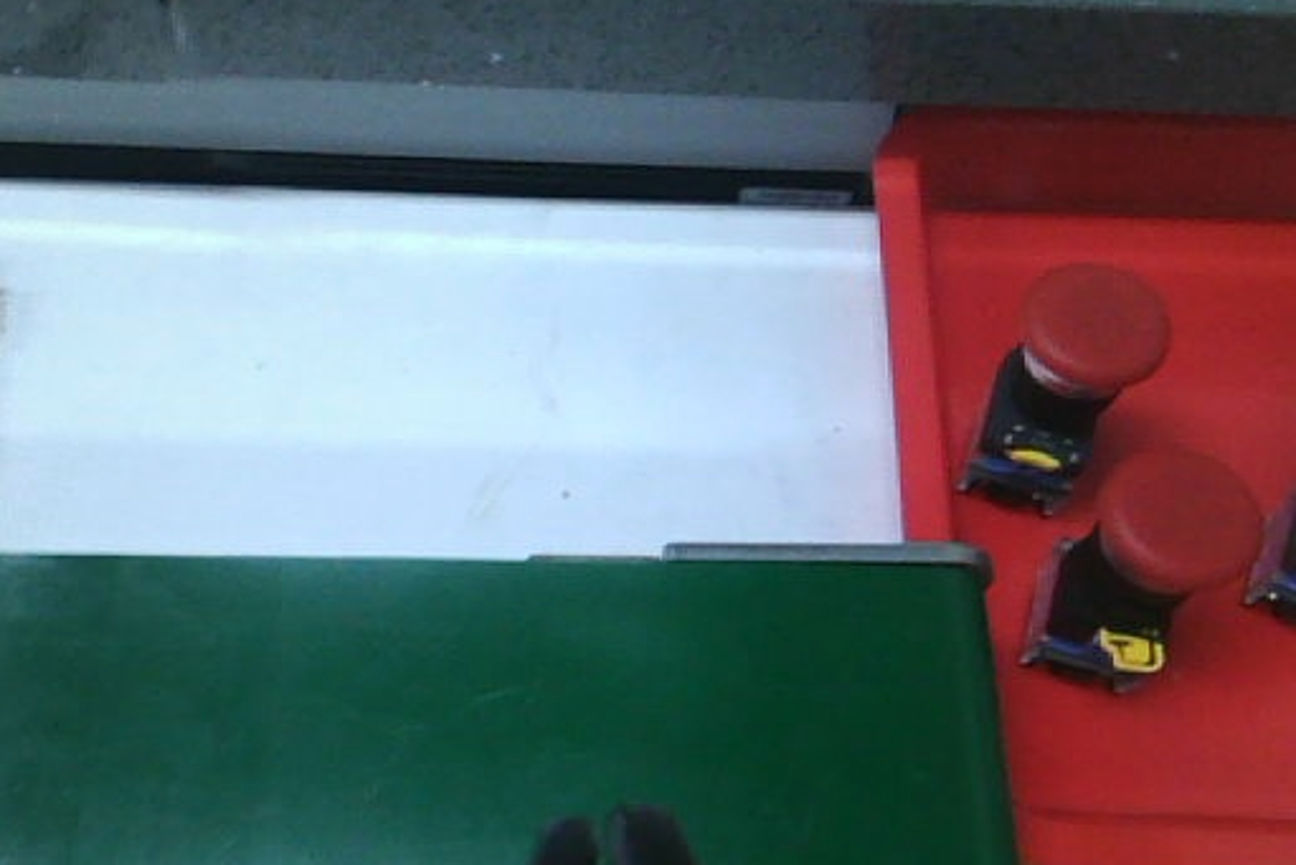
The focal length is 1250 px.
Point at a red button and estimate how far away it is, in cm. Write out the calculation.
Location: (1178, 518)
Endpoints: (1099, 523), (1261, 523)
Size in the image = 1261 - 1099 = 162 px
Real size ≈ 3.6 cm
Depth = focal length × real size / size in the image = 1250 × 3.6 / 162 = 27.8 cm
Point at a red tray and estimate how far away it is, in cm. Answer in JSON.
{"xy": [1256, 764], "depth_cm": 34.5}
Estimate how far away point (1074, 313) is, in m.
0.319
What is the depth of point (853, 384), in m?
0.402
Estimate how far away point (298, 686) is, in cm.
28.5
